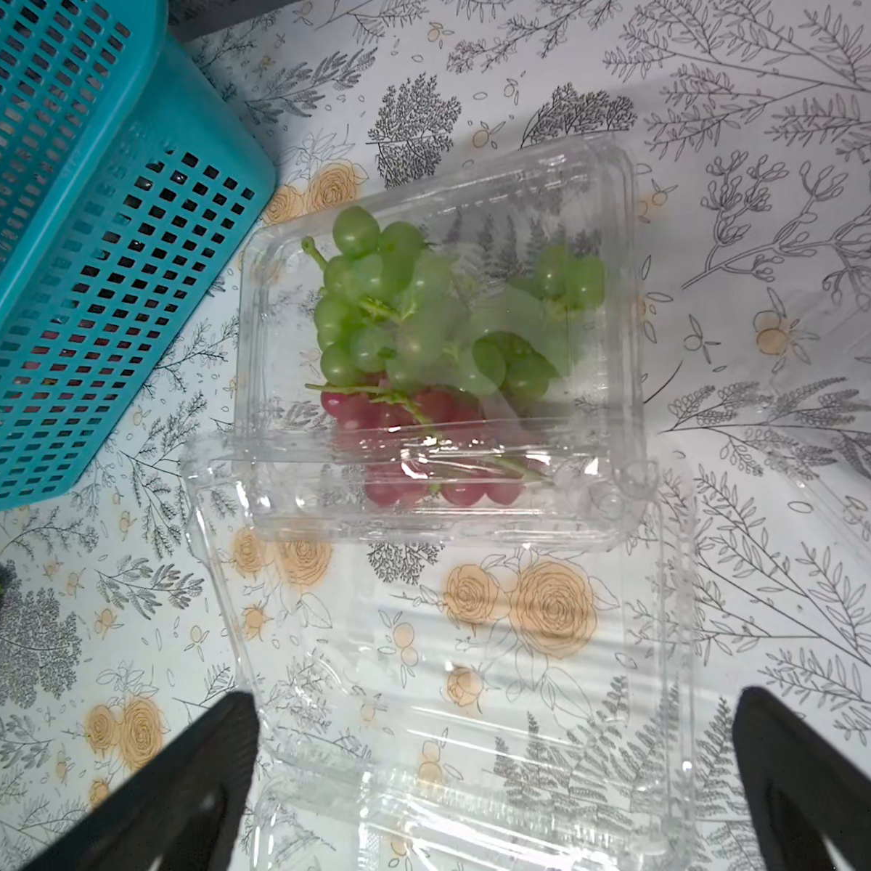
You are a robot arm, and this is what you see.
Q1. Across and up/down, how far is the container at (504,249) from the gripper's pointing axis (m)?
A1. Aligning the claw with the container at (504,249) in the gripper's own frame takes 0.006 m to the right and 0.058 m up.

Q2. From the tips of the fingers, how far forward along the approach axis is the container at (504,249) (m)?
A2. Around 0.195 m to go.

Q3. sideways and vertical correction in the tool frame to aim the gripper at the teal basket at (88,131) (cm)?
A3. It's 18.1 cm to the left and 10.5 cm up in the gripper's frame.

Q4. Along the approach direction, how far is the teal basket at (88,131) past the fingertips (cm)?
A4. 18.8 cm more.

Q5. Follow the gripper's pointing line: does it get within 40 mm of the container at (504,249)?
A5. No.

